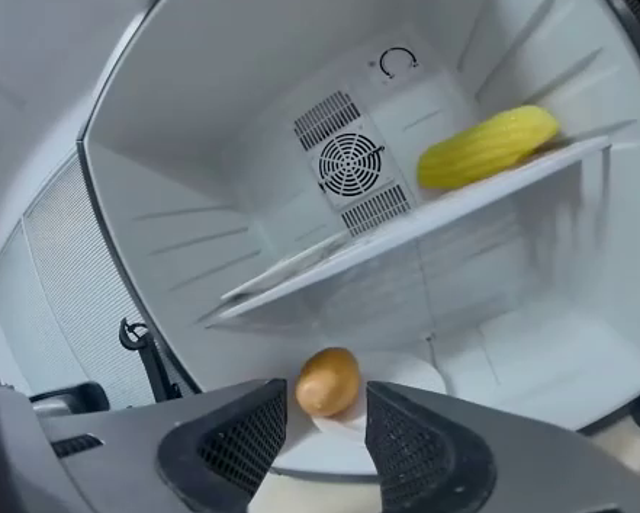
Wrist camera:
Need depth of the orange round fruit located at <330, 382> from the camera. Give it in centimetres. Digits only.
19.3
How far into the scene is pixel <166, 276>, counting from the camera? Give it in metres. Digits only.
0.188
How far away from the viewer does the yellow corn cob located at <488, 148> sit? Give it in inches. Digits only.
5.3
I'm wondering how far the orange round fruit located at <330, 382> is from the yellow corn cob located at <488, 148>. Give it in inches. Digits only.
9.7
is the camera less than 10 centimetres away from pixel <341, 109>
no
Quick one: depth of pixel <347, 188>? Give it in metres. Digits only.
0.280
